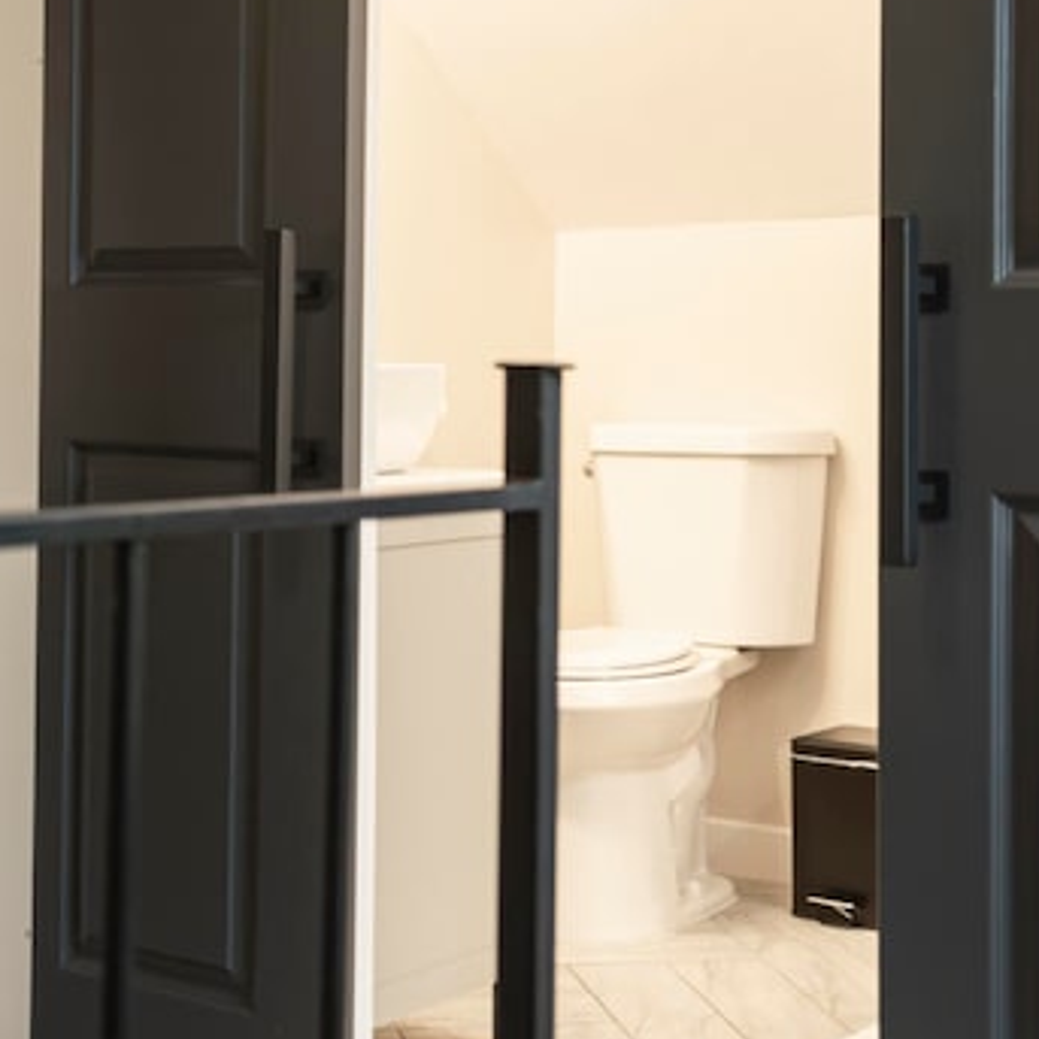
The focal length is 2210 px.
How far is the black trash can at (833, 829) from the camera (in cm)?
382.2
